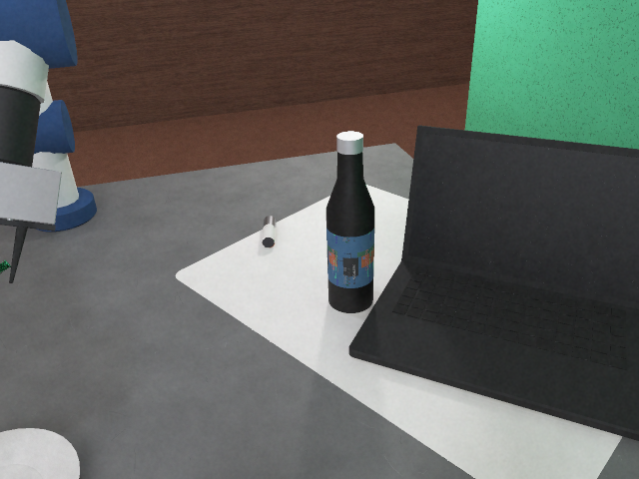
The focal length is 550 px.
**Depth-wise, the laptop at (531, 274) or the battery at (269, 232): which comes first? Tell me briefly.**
The laptop, it seems.

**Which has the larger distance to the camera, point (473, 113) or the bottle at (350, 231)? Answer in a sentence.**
It would be point (473, 113).

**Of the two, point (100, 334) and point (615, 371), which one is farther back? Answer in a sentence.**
I think point (100, 334).

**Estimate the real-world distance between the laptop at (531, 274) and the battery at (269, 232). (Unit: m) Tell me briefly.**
Looks like 0.388 m.

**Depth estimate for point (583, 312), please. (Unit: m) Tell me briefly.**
Around 0.687 m.

